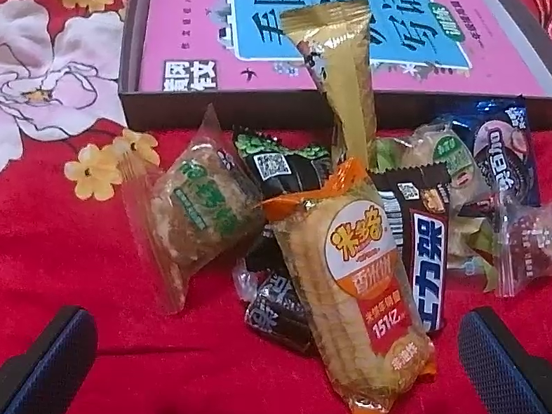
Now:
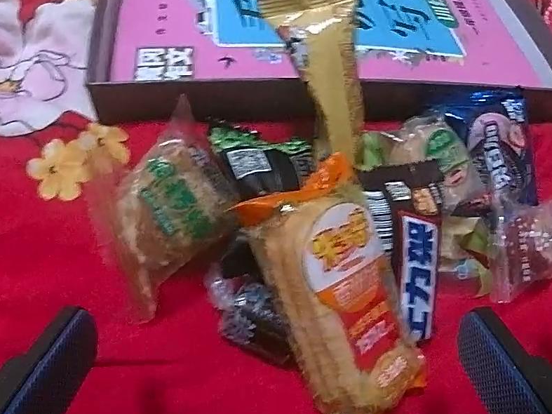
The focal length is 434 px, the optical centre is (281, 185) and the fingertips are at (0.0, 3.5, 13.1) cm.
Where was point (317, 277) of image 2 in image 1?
[337, 266]
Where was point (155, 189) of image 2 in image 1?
[187, 189]
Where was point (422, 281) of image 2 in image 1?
[432, 275]
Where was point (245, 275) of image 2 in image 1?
[267, 269]
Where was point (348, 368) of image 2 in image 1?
[364, 352]
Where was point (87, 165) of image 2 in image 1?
[121, 168]
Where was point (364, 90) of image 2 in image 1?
[376, 101]
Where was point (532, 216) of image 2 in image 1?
[534, 216]
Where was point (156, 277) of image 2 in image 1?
[186, 271]
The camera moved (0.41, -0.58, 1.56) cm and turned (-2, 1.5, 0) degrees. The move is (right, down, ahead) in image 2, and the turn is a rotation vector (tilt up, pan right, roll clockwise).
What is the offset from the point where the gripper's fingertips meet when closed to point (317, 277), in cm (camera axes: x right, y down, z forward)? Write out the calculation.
In image 1: (337, 266)
Lens distortion: small
Corrected for the turn = (337, 266) rotated by (2, -1.5, 0) degrees = (325, 250)
Parallax in y = 250 − 277 = -27 px
Pixels from centre = 250 − 185 = 65 px
Depth = (focal length × move down − pixels from centre × move ahead) ÷ parallax = (434 × (-0.58) − 65 × 1.56) ÷ (-27) = (-251.72 − 101.4) ÷ (-27) = -353.12 ÷ (-27) = 13.1 cm
Right of the camera = (x − centre x) × depth ÷ focal length = (317 − 281) × 13.1 ÷ 434 = 1.1 cm
Down from the camera = (y − centre y) × depth ÷ focal length = (277 − 185) × 13.1 ÷ 434 = 2.8 cm
Offset = (right, down, depth) − fingertips = (1.1, 2.8, 13.1) − (0.0, 3.5, 13.1) = (1.1, -0.7, 0.0) cm
Between the fingers? yes
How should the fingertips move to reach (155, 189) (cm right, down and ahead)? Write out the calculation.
In image 1: (187, 189)
Lens distortion: too large to triangulate
Depth by eye ≈ 15.1 cm
Right of the camera = (x − centre x) × depth ÷ focal length = (155 − 281) × 15.1 ÷ 434 = -4.4 cm
Down from the camera = (y − centre y) × depth ÷ focal length = (189 − 185) × 15.1 ÷ 434 = 0.1 cm
Offset = (right, down, depth) − fingertips = (-4.4, 0.1, 15.1) − (0.0, 3.5, 13.1) = (-4.4, -3.4, 2.0) cm
Between the fingers? no
